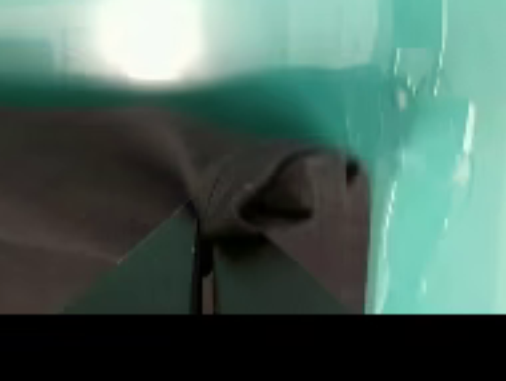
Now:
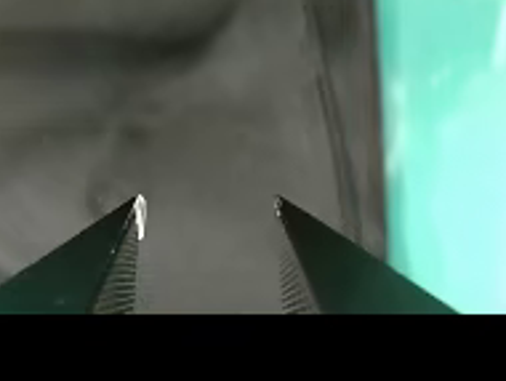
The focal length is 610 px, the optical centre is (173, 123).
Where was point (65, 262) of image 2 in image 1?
on the gripper
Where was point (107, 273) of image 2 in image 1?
on the gripper
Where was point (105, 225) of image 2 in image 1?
on the gripper
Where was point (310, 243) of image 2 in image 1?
on the gripper
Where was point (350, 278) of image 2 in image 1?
on the gripper
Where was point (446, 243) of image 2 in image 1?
out of view
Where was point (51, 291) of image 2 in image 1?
on the gripper
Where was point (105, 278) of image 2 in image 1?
on the gripper
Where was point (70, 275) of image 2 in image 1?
on the gripper
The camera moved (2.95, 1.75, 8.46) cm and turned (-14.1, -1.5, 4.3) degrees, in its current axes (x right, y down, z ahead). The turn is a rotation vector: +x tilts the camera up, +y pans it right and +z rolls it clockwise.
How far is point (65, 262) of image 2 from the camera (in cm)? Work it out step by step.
Same point in image 1: it moves with the camera, so can't triangulate
Estimated depth ≈ 12.2 cm
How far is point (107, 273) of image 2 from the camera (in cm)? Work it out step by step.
Same point in image 1: it moves with the camera, so can't triangulate
Estimated depth ≈ 12.1 cm
